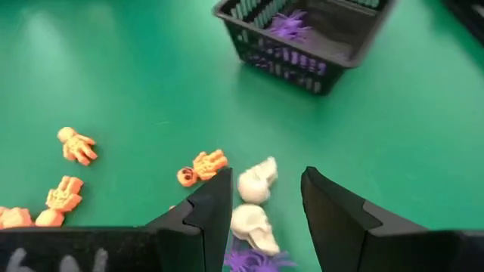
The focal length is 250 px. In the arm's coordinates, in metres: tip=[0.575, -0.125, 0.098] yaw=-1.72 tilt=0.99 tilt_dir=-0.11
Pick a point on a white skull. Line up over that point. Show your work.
White skull: pixel (251, 227)
Spot straight below the gripper: (265, 214)
Error right in the image ≈ -0.009 m
Error up in the image ≈ -0.008 m
Image right, in the arm's axes = (cos(yaw), sin(yaw)) = (cos(-1.72), sin(-1.72)) = (-0.149, -0.989)
Image up, in the arm's axes = (-sin(yaw), cos(yaw)) = (0.989, -0.149)
Move = error right · image right + error up · image up = -0.009 · (-0.149, -0.989) + (-0.008) · (0.989, -0.149) = (-0.007, 0.010) m
Target = tip + move = (0.575, -0.125) + (-0.007, 0.010) = (0.568, -0.115) m
Distance to move = √((-0.007)² + 0.010²) = 0.012 m
Lined up before the move (within 0.02 m)? 0.012 < 0.02, so yes
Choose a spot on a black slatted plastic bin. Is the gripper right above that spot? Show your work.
Black slatted plastic bin: pixel (311, 63)
Spot straight below the gripper: (265, 214)
Error right in the image ≈ 0.038 m
Error up in the image ≈ 0.099 m
Image right, in the arm's axes = (cos(yaw), sin(yaw)) = (cos(-1.72), sin(-1.72)) = (-0.149, -0.989)
Image up, in the arm's axes = (-sin(yaw), cos(yaw)) = (0.989, -0.149)
Move = error right · image right + error up · image up = 0.038 · (-0.149, -0.989) + 0.099 · (0.989, -0.149) = (0.092, -0.052) m
Target = tip + move = (0.575, -0.125) + (0.092, -0.052) = (0.667, -0.177) m
Distance to move = √(0.092² + (-0.052)²) = 0.106 m
Lined up (within 0.02 m)? 0.106 ≥ 0.02, so no
